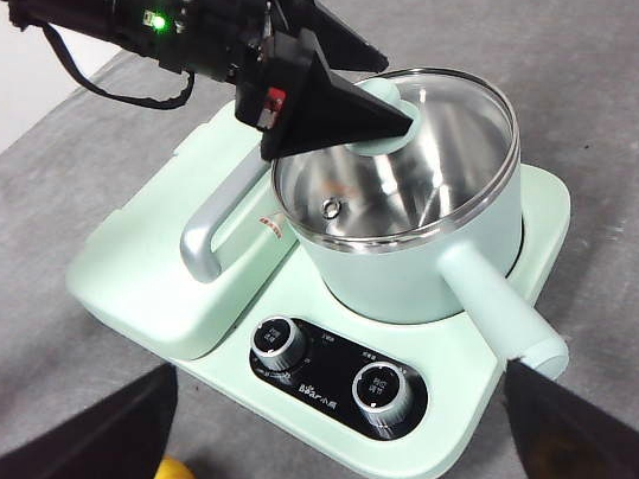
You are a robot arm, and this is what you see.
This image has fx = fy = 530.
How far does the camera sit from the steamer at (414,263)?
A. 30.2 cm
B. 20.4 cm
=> A
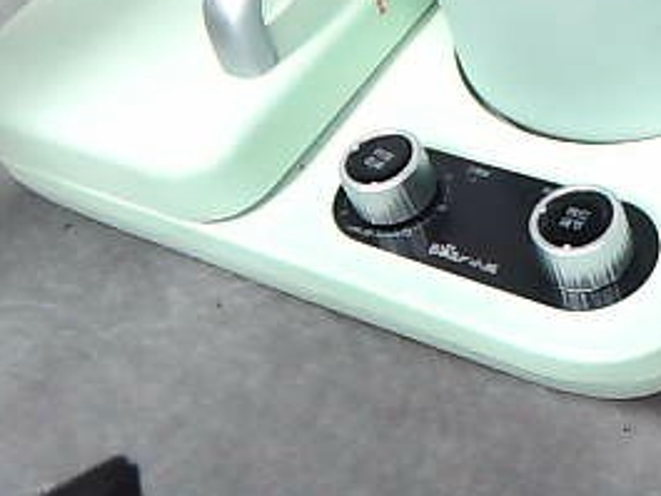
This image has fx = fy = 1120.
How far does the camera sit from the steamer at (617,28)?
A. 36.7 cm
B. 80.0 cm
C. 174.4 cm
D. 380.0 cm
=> A
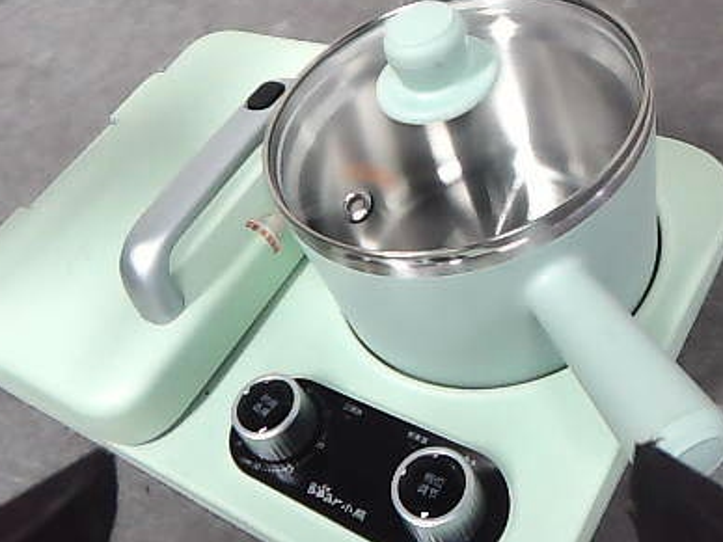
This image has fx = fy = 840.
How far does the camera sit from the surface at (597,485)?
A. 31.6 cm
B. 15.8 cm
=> A
